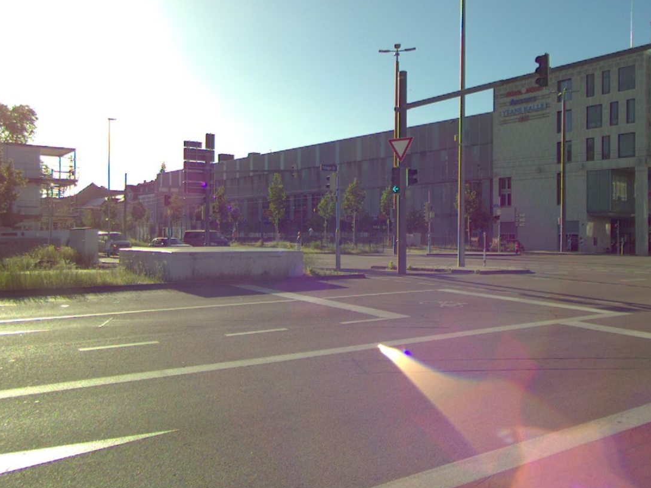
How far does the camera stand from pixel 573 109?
71.6 metres

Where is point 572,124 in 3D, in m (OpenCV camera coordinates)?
(28.37, -13.46, 71.75)

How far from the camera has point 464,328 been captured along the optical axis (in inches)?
339

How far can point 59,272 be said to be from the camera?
12.0 m

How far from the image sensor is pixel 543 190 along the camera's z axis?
244ft

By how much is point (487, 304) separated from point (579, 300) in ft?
7.93

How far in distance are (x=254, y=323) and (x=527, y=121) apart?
242 feet

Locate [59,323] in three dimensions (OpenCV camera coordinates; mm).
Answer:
(-3574, 1036, 7554)

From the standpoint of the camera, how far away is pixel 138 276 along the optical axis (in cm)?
1328

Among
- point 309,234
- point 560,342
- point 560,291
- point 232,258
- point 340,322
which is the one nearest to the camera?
point 560,342

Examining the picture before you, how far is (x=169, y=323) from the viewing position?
802cm

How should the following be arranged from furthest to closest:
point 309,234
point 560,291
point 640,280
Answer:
1. point 309,234
2. point 640,280
3. point 560,291

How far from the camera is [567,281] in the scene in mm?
16348

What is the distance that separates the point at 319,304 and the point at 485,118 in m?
74.6

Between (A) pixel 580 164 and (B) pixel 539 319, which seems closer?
(B) pixel 539 319

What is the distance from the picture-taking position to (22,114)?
62188 millimetres

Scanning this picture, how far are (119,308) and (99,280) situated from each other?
3469 mm

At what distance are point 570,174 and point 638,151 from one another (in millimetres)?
7280

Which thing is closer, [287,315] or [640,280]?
[287,315]

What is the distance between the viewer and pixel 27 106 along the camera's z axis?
64250 millimetres

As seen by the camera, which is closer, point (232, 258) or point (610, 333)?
point (610, 333)

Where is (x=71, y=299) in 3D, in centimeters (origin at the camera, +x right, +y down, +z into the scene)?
(-451, 95, 997)

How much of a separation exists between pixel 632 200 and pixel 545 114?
46.0ft
